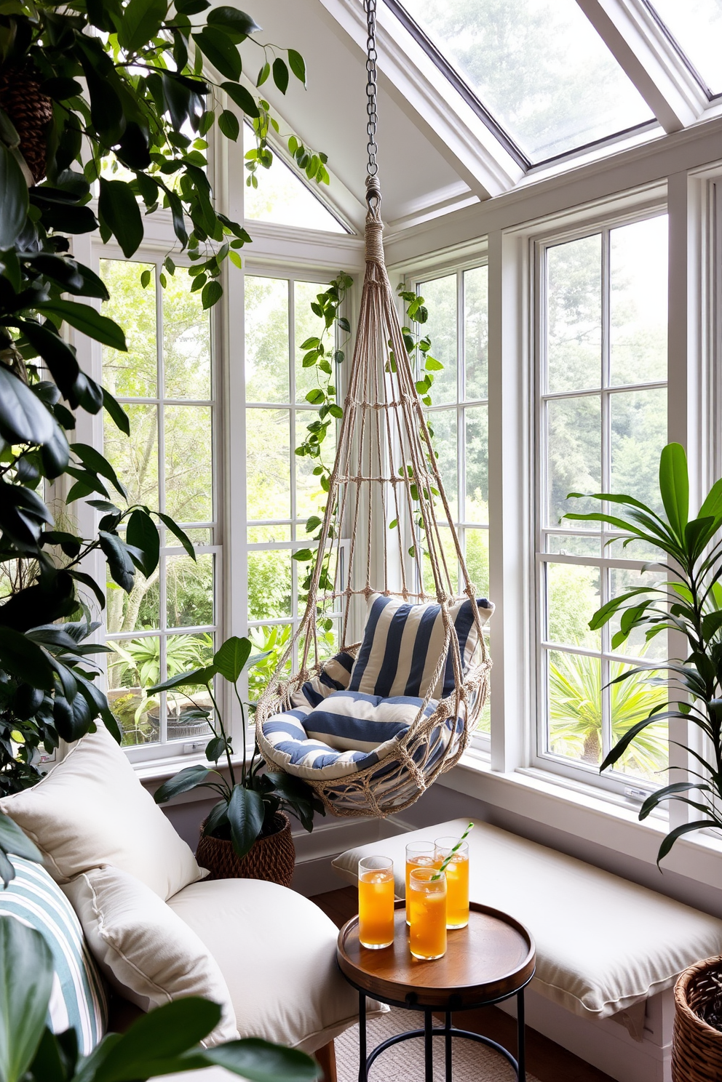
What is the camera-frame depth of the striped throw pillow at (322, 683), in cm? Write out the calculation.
Opposite edges: (294, 707), (350, 652)
Actual size across the view ≈ 28.8 cm
Size in the image = √((350 - 294)² + (707 - 652)²) = 78 px
Focal length ≈ 870 px
Depth = focal length × actual size / size in the image = 870 × 28.8 / 78 = 321.2 cm
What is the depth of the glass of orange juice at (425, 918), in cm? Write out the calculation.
Opposite edges: (427, 866), (427, 960)
Actual size across the view ≈ 19.7 cm
Size in the image = 960 - 866 = 94 px
Depth = focal length × actual size / size in the image = 870 × 19.7 / 94 = 182.3 cm
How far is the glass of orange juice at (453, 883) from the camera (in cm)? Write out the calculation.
Opposite edges: (451, 837), (453, 929)
Actual size across the view ≈ 21.0 cm
Size in the image = √((453 - 451)² + (929 - 837)²) = 92 px
Depth = focal length × actual size / size in the image = 870 × 21.0 / 92 = 198.6 cm
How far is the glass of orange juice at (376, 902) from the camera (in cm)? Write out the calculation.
Opposite edges: (376, 855), (376, 948)
Actual size across the view ≈ 20.5 cm
Size in the image = 948 - 855 = 93 px
Depth = focal length × actual size / size in the image = 870 × 20.5 / 93 = 191.8 cm
